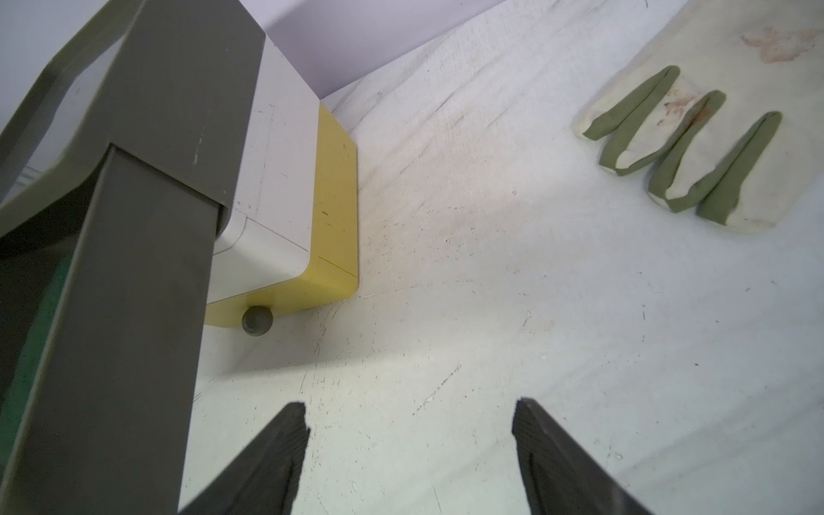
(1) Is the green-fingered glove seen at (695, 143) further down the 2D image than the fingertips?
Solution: no
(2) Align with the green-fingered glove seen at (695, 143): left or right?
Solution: right
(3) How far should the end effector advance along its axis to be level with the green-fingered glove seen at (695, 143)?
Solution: 16 cm
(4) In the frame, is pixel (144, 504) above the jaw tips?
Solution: no
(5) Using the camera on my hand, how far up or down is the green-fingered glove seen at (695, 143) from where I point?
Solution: up: 6 cm
